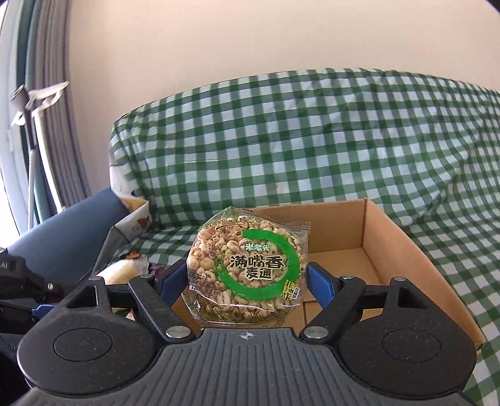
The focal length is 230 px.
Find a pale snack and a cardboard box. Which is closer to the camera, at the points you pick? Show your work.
Pale snack: pixel (247, 262), depth ≈ 11.6 cm
Cardboard box: pixel (353, 239), depth ≈ 40.9 cm
Depths: 11.6 < 40.9
Closer to the camera: pale snack
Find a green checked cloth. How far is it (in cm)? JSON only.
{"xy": [412, 143], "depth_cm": 53.3}
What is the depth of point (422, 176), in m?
0.513
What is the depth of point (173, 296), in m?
0.101
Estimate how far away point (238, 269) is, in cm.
11.5
